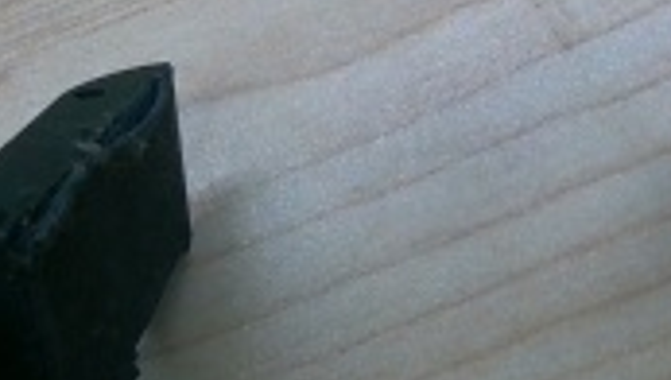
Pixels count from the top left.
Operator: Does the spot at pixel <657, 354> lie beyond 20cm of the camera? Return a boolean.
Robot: False
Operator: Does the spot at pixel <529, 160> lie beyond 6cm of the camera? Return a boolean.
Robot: True
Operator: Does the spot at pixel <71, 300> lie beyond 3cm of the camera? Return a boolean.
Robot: True
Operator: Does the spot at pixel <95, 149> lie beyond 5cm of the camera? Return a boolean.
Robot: True
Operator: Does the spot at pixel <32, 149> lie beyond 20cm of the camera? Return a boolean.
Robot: False
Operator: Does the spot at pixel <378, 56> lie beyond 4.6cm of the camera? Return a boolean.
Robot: True
